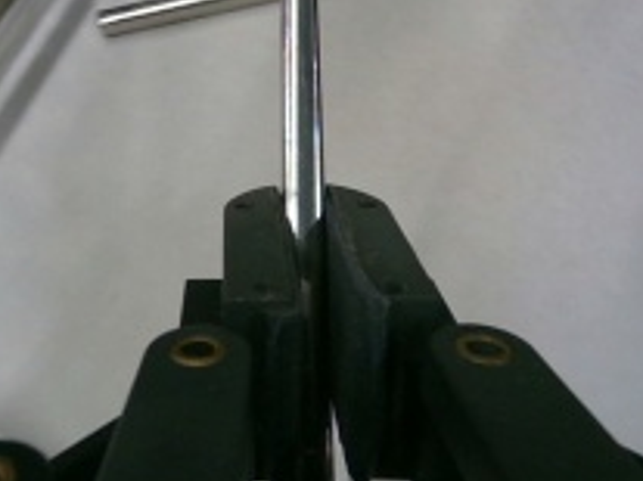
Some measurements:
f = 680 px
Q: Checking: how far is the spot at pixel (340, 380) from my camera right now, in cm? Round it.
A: I'd say 9 cm.
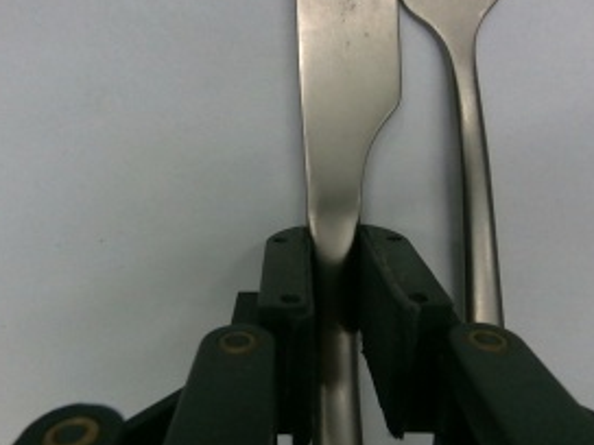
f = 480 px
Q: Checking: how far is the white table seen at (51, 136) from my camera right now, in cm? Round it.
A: I'd say 10 cm.
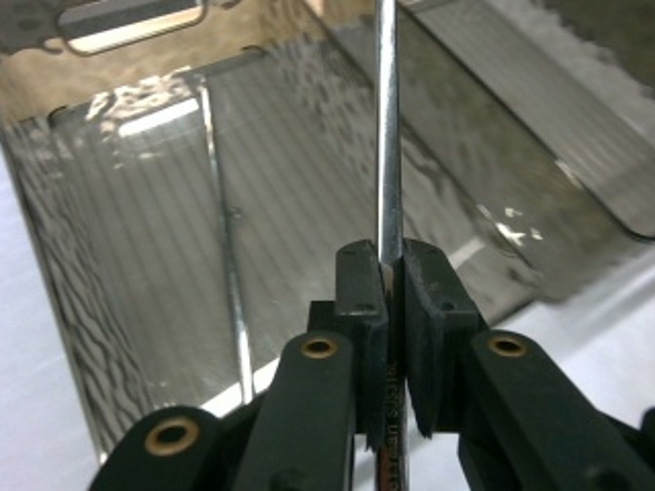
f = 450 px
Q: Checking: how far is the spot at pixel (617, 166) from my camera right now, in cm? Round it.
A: I'd say 28 cm.
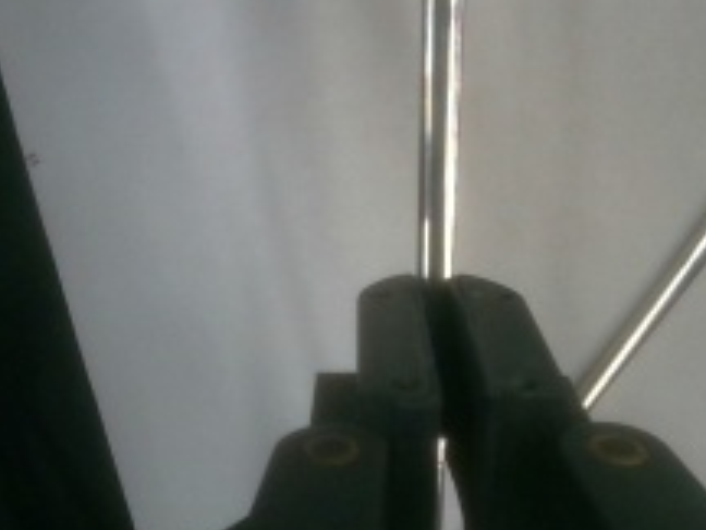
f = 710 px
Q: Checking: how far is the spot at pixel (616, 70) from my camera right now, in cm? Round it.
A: I'd say 18 cm.
